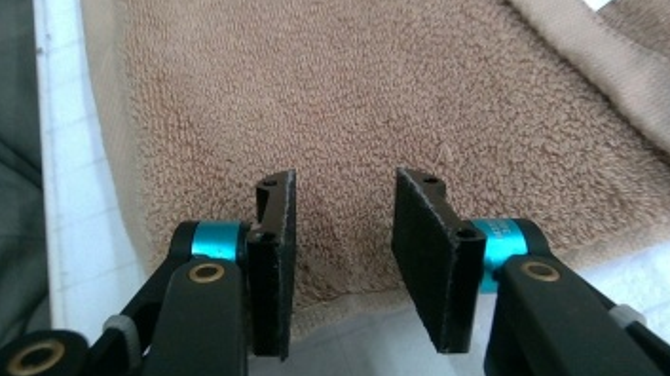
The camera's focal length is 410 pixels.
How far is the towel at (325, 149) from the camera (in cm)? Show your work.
Physical size ~ 16.5 cm
Edges: (107, 149), (667, 149)
Size in the image = 667 - 107 = 560 px
Distance from the camera = focal length * physical size / size in the image = 410 * 16.5 / 560 = 12.1 cm
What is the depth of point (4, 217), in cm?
23.1
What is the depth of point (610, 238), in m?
0.104
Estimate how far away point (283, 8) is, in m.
0.154
